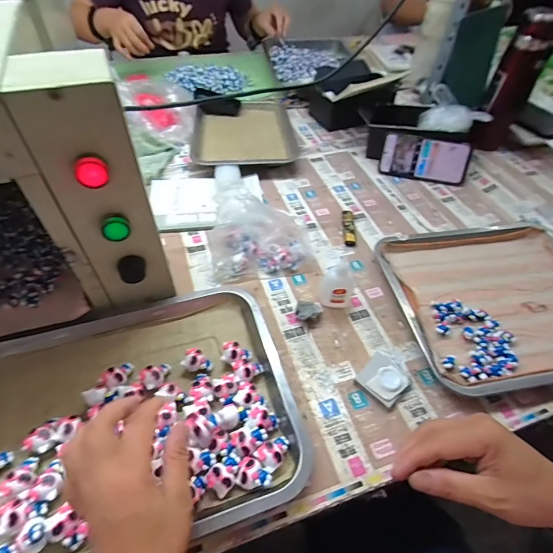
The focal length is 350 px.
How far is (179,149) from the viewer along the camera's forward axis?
0.722m

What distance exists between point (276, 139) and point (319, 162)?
10.4cm

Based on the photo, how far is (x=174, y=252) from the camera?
0.539 metres

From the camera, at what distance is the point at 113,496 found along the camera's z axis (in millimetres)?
241

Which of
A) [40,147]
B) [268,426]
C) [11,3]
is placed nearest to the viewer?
[40,147]

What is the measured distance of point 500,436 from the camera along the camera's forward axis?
274mm

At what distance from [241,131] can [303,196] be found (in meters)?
0.247

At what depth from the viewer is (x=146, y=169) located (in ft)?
2.129

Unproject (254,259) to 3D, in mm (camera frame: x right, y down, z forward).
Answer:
(-33, -26, 532)

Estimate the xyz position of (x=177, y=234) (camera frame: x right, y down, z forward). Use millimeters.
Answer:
(-160, -68, 568)

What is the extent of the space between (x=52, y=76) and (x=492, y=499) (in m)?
0.466

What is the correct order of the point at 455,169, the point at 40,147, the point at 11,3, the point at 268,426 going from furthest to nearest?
the point at 455,169, the point at 11,3, the point at 268,426, the point at 40,147

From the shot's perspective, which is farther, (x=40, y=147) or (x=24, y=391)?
(x=24, y=391)

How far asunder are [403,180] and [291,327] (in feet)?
1.226

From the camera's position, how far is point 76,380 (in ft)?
1.319

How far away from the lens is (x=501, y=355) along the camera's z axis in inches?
16.82

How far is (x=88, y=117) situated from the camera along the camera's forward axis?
0.290 meters

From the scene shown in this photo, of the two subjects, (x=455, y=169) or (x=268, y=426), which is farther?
(x=455, y=169)

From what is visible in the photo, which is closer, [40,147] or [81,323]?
[40,147]

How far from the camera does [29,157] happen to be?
0.294 m

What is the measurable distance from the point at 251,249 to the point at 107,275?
203mm

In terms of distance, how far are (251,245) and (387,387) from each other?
27.3 cm

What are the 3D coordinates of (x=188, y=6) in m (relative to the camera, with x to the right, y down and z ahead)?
(-0.234, -0.715, 0.927)
